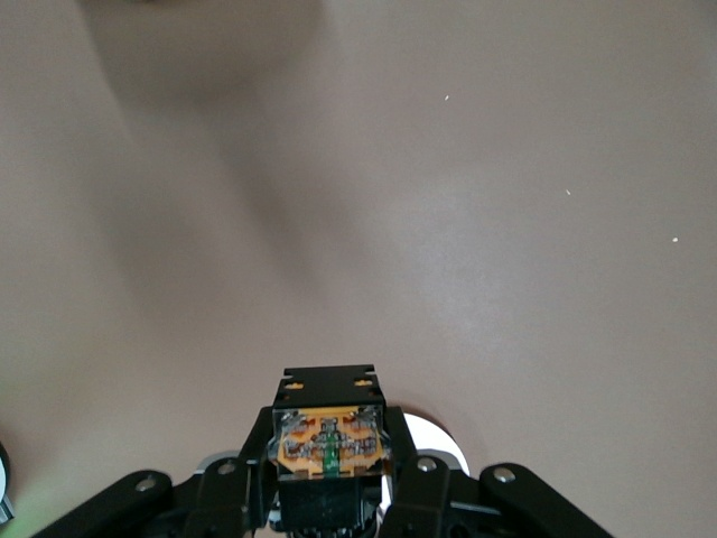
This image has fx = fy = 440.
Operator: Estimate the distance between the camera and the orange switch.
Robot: Roughly 12.9 cm.
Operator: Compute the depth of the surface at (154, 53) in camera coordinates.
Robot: Roughly 47.3 cm.
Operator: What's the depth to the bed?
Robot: This image doesn't seem to have a bed in it.
